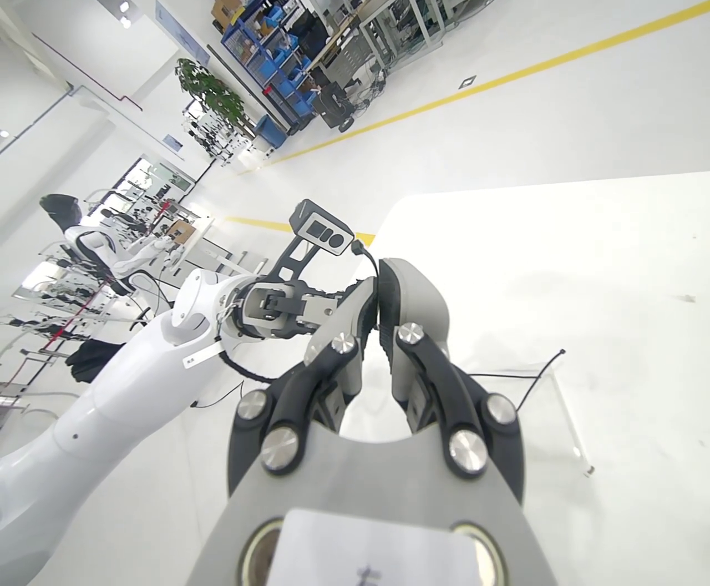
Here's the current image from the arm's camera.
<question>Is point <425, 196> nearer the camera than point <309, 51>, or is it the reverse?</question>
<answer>Point <425, 196>.</answer>
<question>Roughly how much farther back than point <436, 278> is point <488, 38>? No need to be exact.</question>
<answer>1.9 m.</answer>
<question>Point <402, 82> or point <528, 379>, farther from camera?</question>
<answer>Point <402, 82>.</answer>
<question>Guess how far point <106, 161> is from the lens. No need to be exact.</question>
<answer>4.7 m.</answer>
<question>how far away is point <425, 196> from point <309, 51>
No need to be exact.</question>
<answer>4.8 m.</answer>
